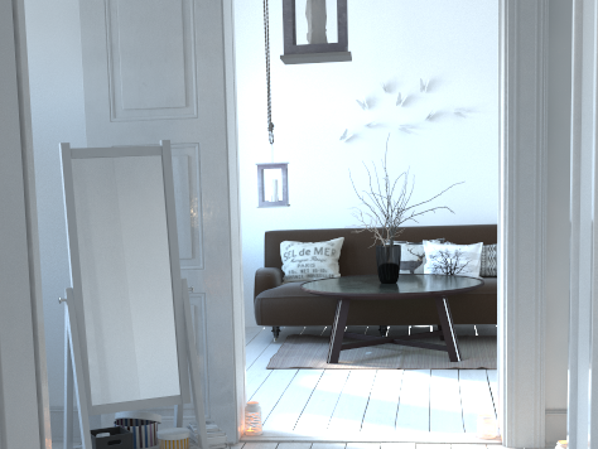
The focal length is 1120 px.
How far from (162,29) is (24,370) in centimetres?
298

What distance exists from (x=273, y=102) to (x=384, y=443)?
178 inches

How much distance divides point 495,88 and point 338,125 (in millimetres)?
1261

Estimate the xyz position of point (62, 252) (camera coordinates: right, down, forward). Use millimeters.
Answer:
(-1194, 139, 5595)

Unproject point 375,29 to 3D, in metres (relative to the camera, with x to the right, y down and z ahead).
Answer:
(0.60, -1.55, 9.30)

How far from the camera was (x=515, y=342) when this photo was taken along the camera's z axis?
5303 mm

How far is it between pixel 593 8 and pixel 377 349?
601cm

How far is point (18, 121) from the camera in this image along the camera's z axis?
105 inches

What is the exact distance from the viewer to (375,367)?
7.50 meters

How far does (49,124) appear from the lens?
18.3ft

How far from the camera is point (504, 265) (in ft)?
17.5

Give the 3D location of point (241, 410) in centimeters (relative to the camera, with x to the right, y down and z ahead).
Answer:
(-29, 95, 564)

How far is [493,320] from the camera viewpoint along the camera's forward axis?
834cm

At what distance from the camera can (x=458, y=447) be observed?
536cm

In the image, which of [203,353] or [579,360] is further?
[203,353]

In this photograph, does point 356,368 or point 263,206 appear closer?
point 356,368

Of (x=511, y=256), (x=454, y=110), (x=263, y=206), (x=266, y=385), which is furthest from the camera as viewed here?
(x=454, y=110)

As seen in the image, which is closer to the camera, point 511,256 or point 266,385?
point 511,256

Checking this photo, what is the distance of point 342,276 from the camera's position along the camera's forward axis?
28.3 feet

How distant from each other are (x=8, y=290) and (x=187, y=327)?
227 cm

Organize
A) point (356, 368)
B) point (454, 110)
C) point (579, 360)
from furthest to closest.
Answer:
point (454, 110) → point (356, 368) → point (579, 360)

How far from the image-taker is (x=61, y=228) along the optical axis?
559 centimetres

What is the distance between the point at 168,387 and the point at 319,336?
4.23 meters
